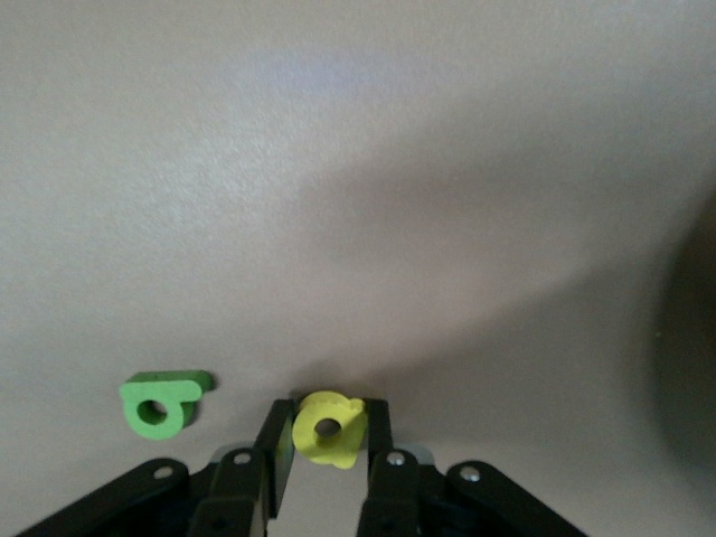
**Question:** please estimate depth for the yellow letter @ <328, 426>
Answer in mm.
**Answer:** It's 161 millimetres away.

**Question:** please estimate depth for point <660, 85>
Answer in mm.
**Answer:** It's 128 millimetres away.

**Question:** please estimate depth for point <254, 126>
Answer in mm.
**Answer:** It's 143 millimetres away.

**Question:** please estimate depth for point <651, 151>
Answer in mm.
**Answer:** It's 132 millimetres away.

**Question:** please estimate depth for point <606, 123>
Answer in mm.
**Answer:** It's 132 millimetres away.

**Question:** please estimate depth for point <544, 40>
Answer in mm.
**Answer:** It's 129 millimetres away.

